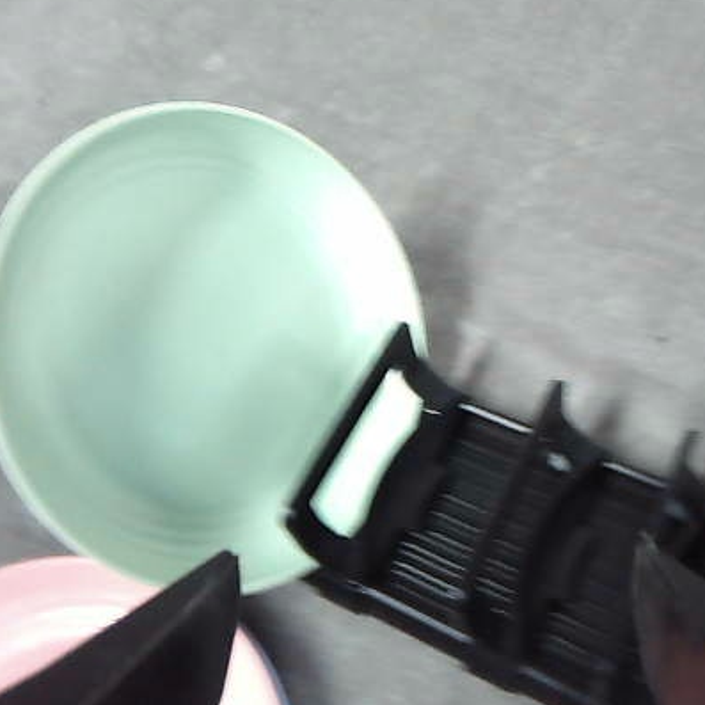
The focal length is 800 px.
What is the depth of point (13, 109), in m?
0.58
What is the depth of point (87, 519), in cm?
29.6
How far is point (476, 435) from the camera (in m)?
0.40
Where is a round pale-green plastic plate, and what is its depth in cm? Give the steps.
Position in the image: (192, 288)
Opposite edges: (78, 548), (286, 128)
Size in pixels = sqrt((286 - 78)**2 + (548 - 128)**2) = 469 px
Actual size ~ 19.2 cm
Depth = focal length * actual size / size in pixels = 800 * 19.2 / 469 = 32.8 cm
